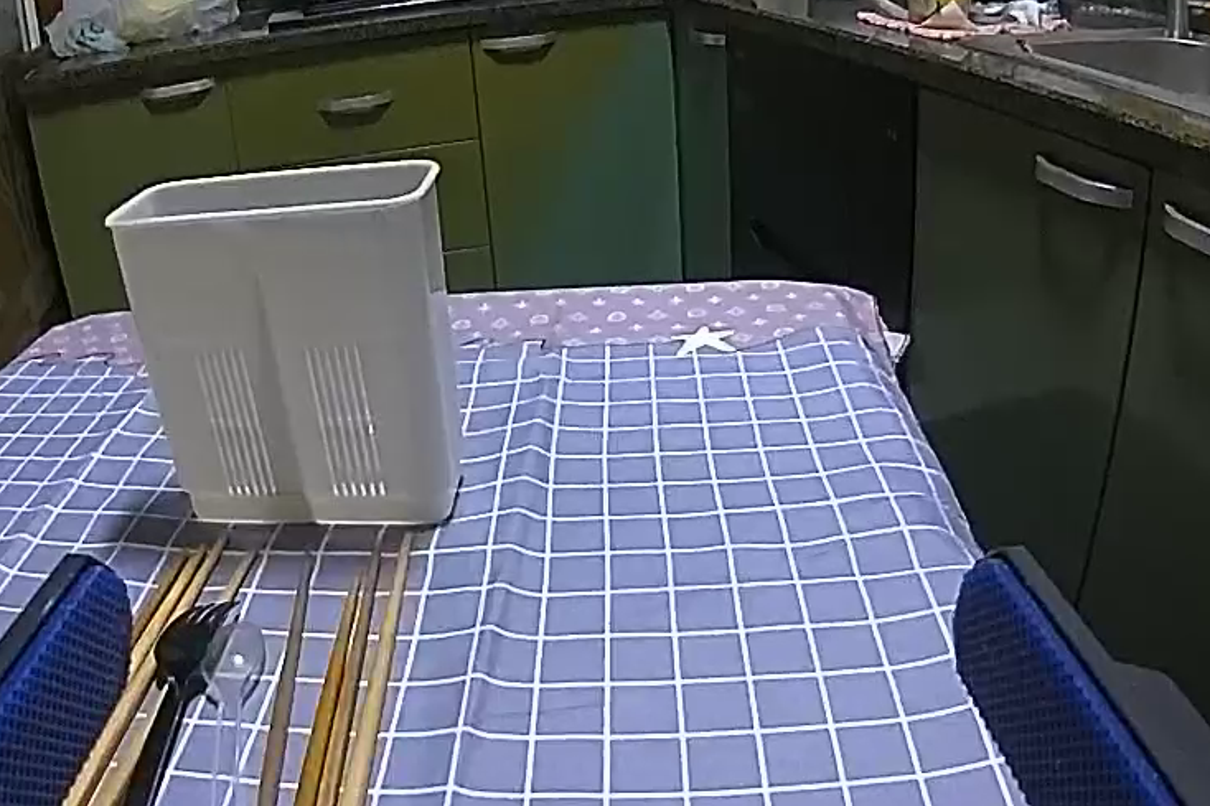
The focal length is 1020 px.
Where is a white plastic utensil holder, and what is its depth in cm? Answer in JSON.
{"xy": [294, 335], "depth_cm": 42.9}
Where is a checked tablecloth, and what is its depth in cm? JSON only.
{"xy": [704, 684], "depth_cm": 35.1}
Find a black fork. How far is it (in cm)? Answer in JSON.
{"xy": [142, 803], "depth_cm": 30.8}
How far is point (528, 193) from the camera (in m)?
2.032
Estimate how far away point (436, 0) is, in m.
1.953
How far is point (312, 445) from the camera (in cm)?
45.2
